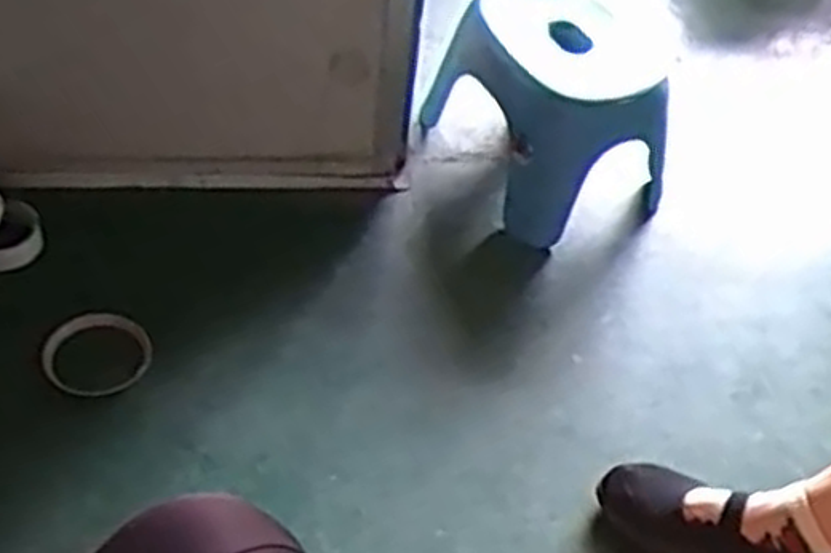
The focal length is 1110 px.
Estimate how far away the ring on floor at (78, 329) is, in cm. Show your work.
Endpoints: (39, 354), (153, 354)
Physical size ≈ 11.9 cm
Apparent size = 153 - 39 = 114 px
Distance = focal length × physical size / apparent size = 1110 × 11.9 / 114 = 115.9 cm
